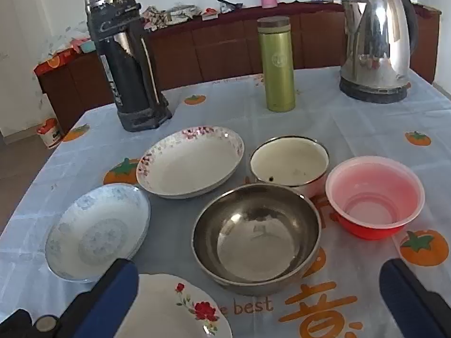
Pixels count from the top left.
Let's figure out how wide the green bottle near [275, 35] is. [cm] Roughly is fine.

Just about 6 centimeters.

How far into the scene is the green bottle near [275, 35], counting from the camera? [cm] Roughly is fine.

Roughly 48 centimeters from the viewpoint.

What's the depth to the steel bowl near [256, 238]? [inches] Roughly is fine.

Approximately 12 inches.

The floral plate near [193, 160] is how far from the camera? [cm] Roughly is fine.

The camera is 49 centimeters from the floral plate near [193, 160].

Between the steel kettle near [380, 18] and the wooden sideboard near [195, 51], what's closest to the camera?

It's the steel kettle.

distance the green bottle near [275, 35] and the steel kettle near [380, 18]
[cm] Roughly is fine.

It's about 22 centimeters.

